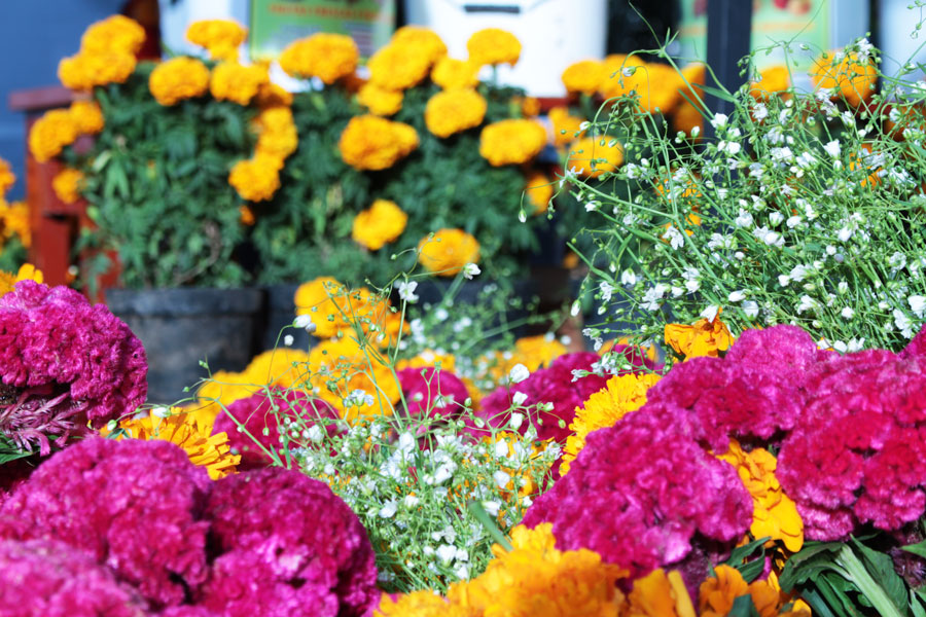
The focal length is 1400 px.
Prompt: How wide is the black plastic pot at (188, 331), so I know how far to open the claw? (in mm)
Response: 160 mm

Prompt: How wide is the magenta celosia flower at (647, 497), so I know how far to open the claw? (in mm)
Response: 105 mm

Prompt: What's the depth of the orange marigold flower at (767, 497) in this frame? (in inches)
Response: 29.5 in

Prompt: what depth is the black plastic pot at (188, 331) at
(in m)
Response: 1.843 m

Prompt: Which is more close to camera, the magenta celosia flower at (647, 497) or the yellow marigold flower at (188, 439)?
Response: the magenta celosia flower

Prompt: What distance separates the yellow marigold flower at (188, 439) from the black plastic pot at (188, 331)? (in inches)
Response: 39.6 in

